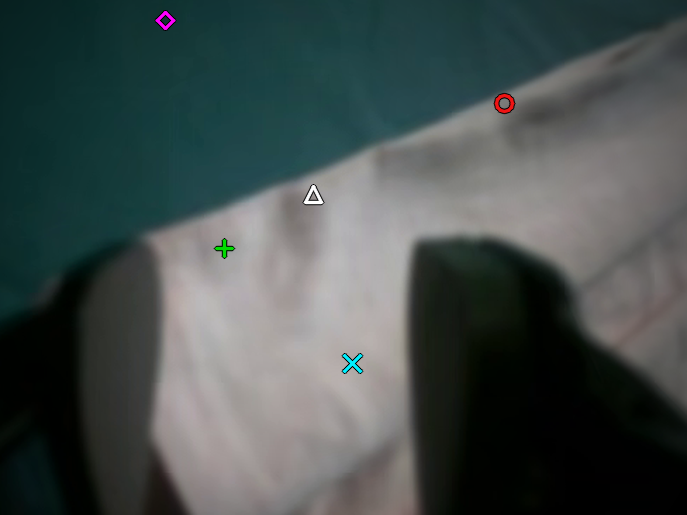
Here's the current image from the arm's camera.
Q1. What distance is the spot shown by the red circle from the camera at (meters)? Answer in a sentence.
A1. The spot shown by the red circle lies at roughly 0.268 m from the camera.

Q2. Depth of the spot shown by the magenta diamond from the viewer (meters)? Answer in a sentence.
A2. Judging by eye, the spot shown by the magenta diamond is 0.189 m from the camera.

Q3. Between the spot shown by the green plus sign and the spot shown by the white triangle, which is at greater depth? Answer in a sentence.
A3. Ranking the spot shown by the green plus sign and the spot shown by the white triangle by depth, the farther comes out as the spot shown by the white triangle.

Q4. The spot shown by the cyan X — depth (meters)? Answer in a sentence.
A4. The distance between the lens and the spot shown by the cyan X is 0.208 m.

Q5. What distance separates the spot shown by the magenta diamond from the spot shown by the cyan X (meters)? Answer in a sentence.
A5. The segment joining the spot shown by the magenta diamond and the spot shown by the cyan X has a length of 0.098 m.

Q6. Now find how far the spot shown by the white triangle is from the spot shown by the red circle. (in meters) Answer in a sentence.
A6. Going straight from the spot shown by the red circle to the spot shown by the white triangle covers 0.090 m.

